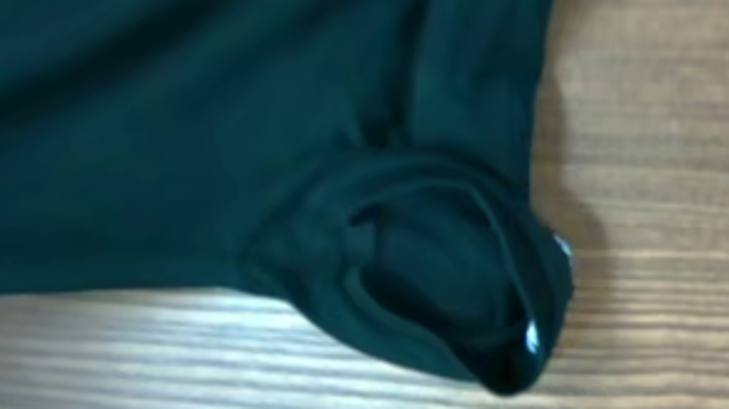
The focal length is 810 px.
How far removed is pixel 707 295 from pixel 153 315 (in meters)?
0.26

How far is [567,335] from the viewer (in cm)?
31.7

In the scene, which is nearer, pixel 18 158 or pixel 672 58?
pixel 672 58

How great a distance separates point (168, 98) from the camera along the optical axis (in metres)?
0.40

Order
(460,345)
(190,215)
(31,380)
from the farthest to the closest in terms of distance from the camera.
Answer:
(31,380)
(190,215)
(460,345)

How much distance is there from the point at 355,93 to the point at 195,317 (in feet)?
0.43

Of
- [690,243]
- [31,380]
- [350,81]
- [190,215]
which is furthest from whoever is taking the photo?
[31,380]

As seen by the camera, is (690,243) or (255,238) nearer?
(690,243)

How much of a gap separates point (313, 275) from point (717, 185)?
6.85 inches

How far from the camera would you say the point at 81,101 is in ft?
1.39

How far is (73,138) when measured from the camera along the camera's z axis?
16.72 inches

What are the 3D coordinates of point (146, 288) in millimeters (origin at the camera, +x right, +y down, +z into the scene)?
(-102, 40, 408)

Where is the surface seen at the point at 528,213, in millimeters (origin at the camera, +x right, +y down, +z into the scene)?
(65, 3, 313)

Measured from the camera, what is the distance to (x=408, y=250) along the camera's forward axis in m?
0.34

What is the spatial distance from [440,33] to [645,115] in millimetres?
90

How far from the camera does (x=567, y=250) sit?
31.4cm

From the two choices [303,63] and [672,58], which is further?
[303,63]

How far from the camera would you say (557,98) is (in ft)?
1.05

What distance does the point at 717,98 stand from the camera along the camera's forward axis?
0.29m

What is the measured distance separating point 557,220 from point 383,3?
4.82 inches

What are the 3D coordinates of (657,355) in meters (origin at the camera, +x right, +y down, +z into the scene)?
(0.114, 0.059, 0.301)

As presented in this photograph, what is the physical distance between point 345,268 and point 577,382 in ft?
0.36

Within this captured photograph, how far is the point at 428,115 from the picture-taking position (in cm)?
33.5
